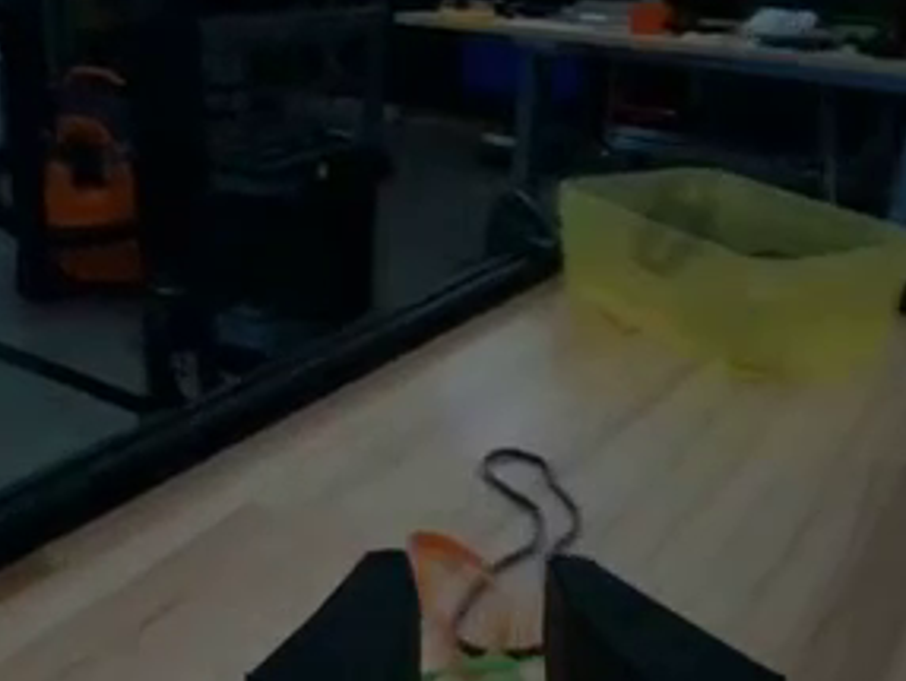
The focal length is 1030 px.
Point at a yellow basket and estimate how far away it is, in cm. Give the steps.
Location: (720, 261)
Edge pixels: (561, 218), (891, 321)
Size in pixels = √((891 - 561)² + (321 - 218)²) = 346 px
True size ≈ 19.6 cm
Distance from the camera = focal length × true size / size in pixels = 1030 × 19.6 / 346 = 58.3 cm
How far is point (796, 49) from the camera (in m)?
2.393
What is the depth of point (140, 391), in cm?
242.3
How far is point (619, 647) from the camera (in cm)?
8.2
